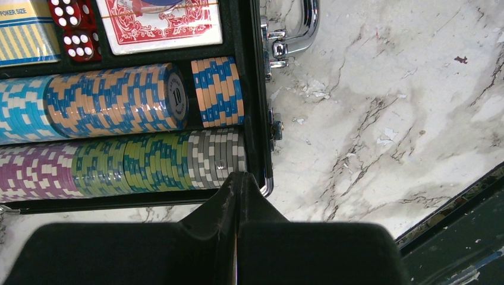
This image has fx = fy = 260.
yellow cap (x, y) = no yellow cap in this image
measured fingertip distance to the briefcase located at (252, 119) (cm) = 3.4
